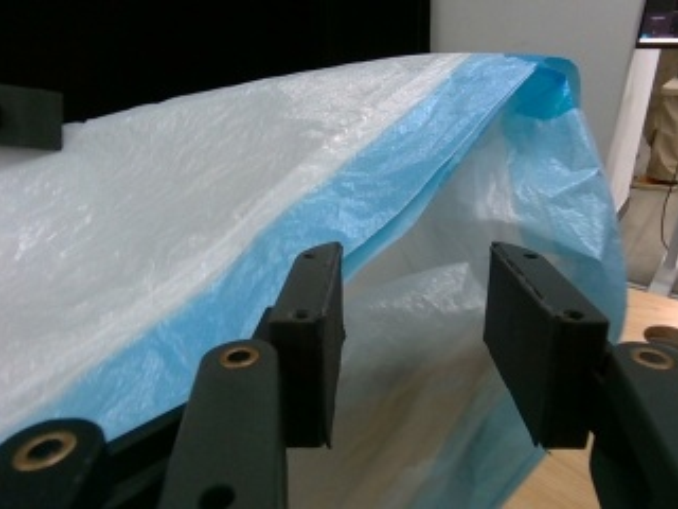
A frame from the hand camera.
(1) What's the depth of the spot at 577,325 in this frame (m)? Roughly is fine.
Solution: 0.07
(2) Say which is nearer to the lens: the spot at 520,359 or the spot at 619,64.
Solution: spot at 520,359
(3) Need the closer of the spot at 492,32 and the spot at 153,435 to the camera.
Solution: spot at 153,435
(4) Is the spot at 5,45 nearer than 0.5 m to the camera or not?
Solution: no
